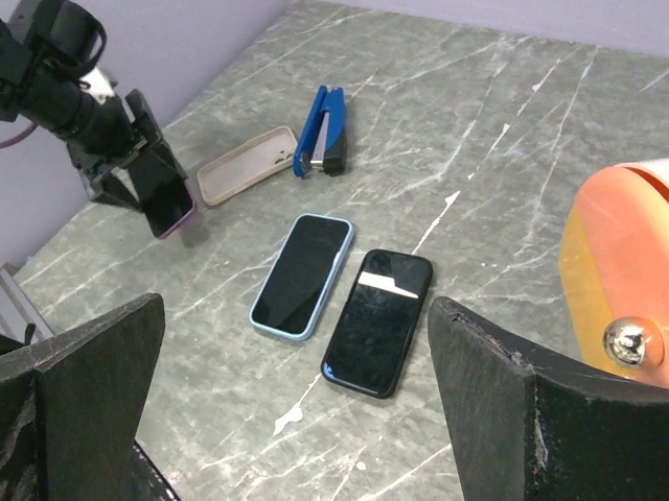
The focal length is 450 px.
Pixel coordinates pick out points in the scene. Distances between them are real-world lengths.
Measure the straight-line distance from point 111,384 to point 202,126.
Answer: That's roughly 68 cm.
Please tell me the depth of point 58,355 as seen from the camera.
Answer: It's roughly 9 cm from the lens.
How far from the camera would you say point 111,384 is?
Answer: It's about 11 cm away.
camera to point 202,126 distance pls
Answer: Its depth is about 73 cm.
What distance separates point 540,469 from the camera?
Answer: It's about 8 cm away.
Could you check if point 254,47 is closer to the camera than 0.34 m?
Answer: No.
